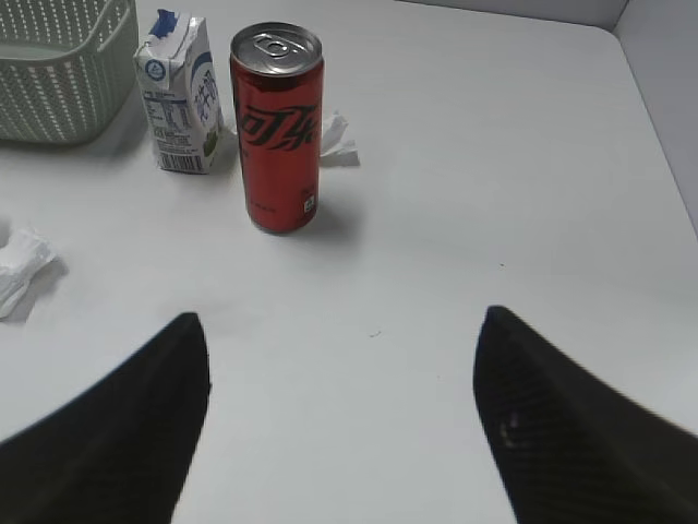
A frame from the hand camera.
Along the viewing direction, how far away is the nearby carton at pixel (180,94)?
Options: 77cm | 54cm | 38cm

38cm

Of the spot at (75,311) and the spot at (170,489), is the latter farther from the camera?
Options: No | Yes

No

How far from the camera would you say the cola at pixel (277,129) is?
Options: 192cm | 59cm | 33cm | 106cm

33cm

Compute the depth of the spot at (545,404) in camera coordinates.
Options: 9cm | 18cm

9cm

camera to the spot at (145,262) distance pls
Options: 19cm | 38cm | 10cm | 5cm

38cm

checking depth order, the spot at (296,87) or the spot at (154,342) nearer the camera?
Options: the spot at (154,342) | the spot at (296,87)

the spot at (154,342)

How far from the nearby carton at pixel (180,94) is the cola at pixel (277,129)?
Options: 18cm | 5cm | 10cm

10cm

what is distance of the spot at (269,67) to the camera
Options: 4cm | 30cm | 8cm | 15cm

30cm

